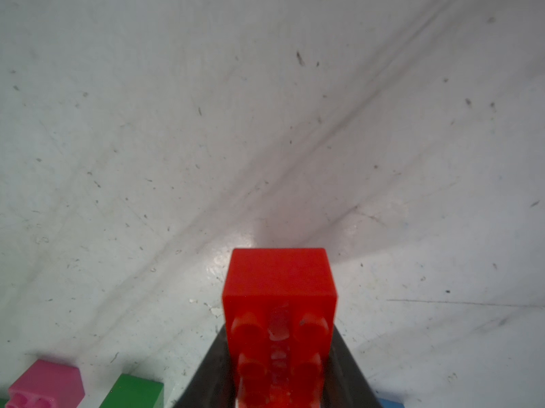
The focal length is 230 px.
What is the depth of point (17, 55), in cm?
9.5
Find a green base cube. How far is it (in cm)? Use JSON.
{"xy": [133, 393], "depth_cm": 15.4}
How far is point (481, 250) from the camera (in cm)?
10.8
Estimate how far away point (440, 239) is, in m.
0.11
